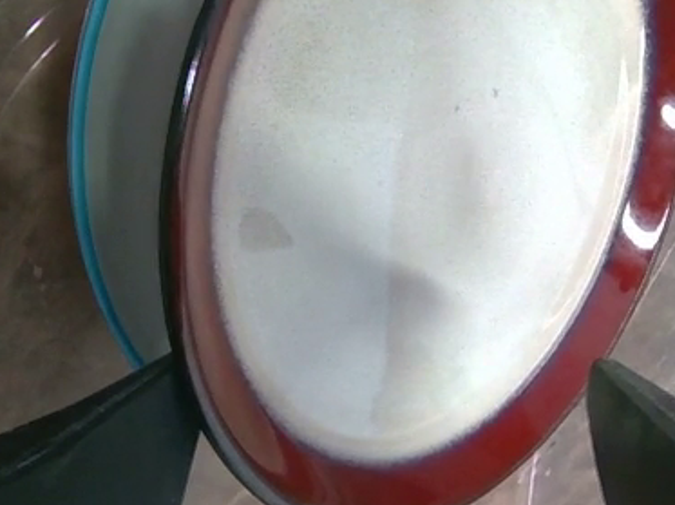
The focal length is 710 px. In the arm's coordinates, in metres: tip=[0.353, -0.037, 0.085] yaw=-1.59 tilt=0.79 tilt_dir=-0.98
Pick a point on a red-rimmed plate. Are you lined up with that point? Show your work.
Red-rimmed plate: at (427, 143)
Going straight down, the gripper lands at: (303, 301)
Offset right in the picture ~ 0.040 m
Offset up in the picture ~ 0.032 m
Picture right, in the arm's axes = (cos(yaw), sin(yaw)) = (cos(-1.59), sin(-1.59)) = (-0.019, -1.000)
Picture up, in the arm's axes = (-sin(yaw), cos(yaw)) = (1.000, -0.019)
Move = offset right * picture right + offset up * picture up = 0.040 * (-0.019, -1.000) + 0.032 * (1.000, -0.019) = (0.031, -0.041) m
New position = tip + move = (0.353, -0.037) + (0.031, -0.041) = (0.384, -0.078) m
Length of the move = sqrt(0.031**2 + (-0.041)**2) = 0.051 m
Lined up (within 0.02 m)? 0.051 >= 0.02, so no
